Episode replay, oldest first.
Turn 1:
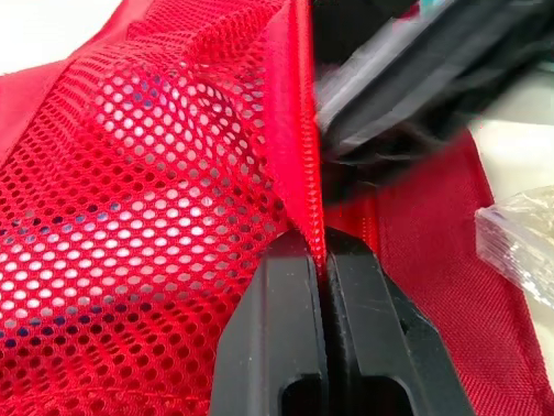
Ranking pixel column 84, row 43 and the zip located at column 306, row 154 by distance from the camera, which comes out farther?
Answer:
Pixel column 84, row 43
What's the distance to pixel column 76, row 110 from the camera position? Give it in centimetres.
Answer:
Approximately 14.4 centimetres
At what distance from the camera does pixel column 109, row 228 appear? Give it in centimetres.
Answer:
Approximately 11.8 centimetres
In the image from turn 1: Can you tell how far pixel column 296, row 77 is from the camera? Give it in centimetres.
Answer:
Approximately 9.8 centimetres
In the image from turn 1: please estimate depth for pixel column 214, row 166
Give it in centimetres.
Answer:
Approximately 12.3 centimetres
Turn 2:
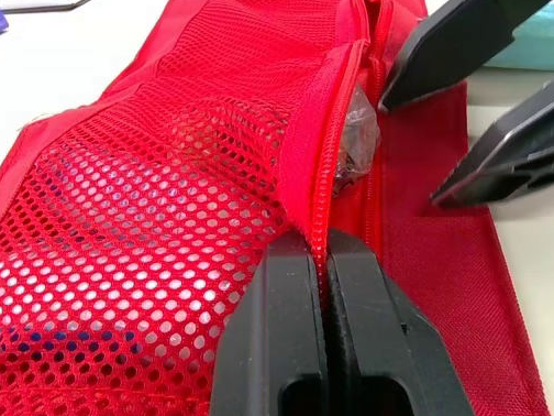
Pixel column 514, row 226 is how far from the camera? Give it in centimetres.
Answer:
Approximately 12.3 centimetres
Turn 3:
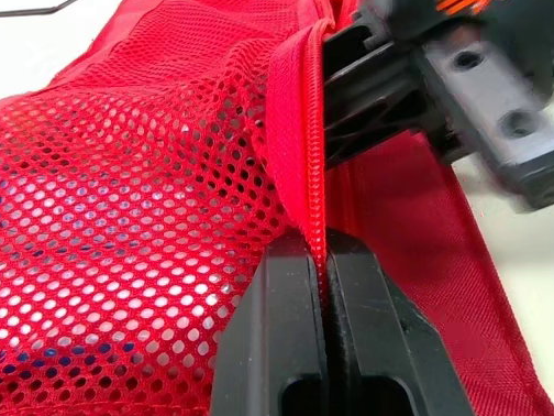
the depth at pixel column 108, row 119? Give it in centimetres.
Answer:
Approximately 14.1 centimetres
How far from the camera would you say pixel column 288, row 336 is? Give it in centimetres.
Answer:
Approximately 6.1 centimetres
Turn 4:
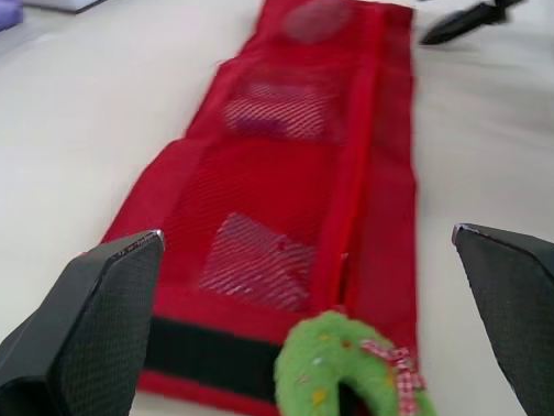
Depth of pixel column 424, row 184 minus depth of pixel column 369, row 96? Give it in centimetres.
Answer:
Approximately -5.8 centimetres
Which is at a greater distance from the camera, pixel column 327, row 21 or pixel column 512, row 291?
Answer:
Pixel column 327, row 21
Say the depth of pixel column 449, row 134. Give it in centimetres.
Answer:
Approximately 32.8 centimetres
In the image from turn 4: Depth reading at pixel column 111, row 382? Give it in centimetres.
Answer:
Approximately 7.0 centimetres
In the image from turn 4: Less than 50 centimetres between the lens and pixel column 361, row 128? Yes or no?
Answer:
Yes
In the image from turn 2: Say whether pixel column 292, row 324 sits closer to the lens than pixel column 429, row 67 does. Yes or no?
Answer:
Yes
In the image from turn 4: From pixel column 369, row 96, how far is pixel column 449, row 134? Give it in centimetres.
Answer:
Approximately 6.8 centimetres
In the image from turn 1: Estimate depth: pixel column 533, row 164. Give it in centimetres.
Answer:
Approximately 12.8 centimetres
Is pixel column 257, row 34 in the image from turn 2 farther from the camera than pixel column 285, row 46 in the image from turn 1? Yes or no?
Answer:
Yes
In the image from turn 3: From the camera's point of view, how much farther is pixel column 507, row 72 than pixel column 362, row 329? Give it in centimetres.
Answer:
Approximately 2.3 centimetres
